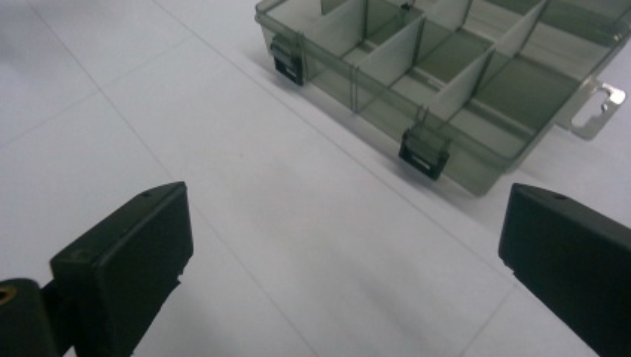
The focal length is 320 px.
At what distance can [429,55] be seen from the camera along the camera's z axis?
8.72 inches

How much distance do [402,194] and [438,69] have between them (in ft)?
0.32

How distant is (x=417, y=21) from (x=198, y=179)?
171 millimetres

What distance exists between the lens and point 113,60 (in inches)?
10.95

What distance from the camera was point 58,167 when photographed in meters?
0.22

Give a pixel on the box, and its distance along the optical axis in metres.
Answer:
(438,70), 0.225 metres

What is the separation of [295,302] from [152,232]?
109 millimetres

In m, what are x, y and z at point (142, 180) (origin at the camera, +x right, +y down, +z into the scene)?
(-0.113, 0.001, 0.211)

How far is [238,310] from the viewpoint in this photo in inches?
6.51

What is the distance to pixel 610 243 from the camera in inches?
2.50

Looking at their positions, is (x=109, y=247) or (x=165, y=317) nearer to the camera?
(x=109, y=247)

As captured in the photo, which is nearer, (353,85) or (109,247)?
(109,247)

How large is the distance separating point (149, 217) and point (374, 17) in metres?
0.22

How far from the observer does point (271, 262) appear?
0.18m

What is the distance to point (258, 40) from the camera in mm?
274

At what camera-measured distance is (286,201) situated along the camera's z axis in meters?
0.19

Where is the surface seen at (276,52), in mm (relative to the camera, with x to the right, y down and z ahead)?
(-27, -89, 226)

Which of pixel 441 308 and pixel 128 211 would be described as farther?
pixel 441 308
